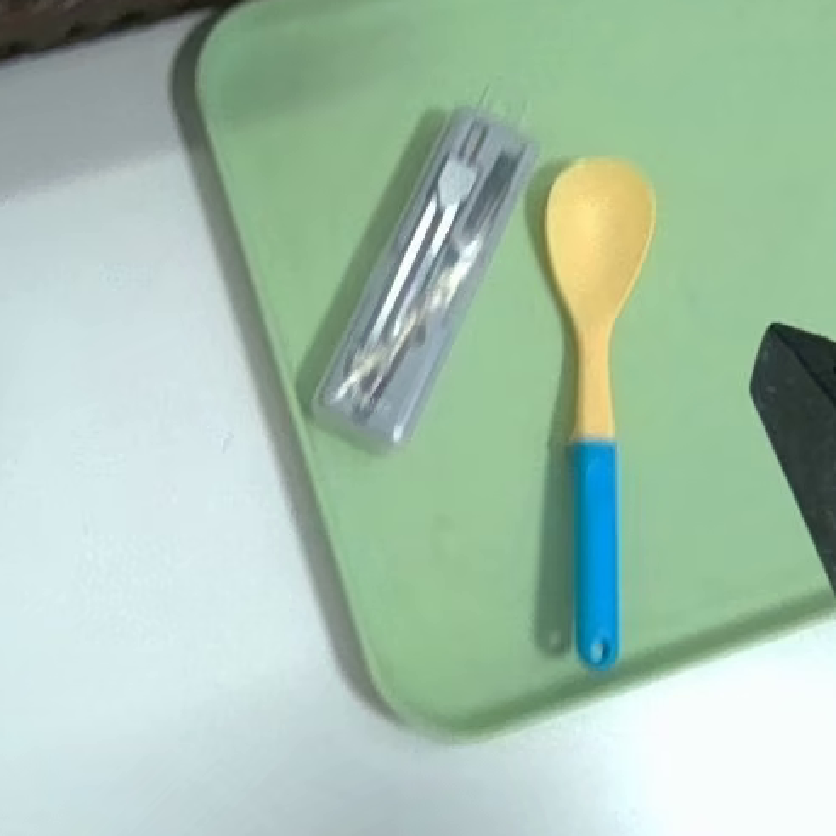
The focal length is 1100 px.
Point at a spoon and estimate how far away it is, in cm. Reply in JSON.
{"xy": [602, 204], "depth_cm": 39.6}
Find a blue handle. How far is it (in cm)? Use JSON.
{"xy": [595, 451], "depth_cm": 37.4}
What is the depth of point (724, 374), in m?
0.400
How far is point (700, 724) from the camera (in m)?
0.378
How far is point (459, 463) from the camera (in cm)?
38.2
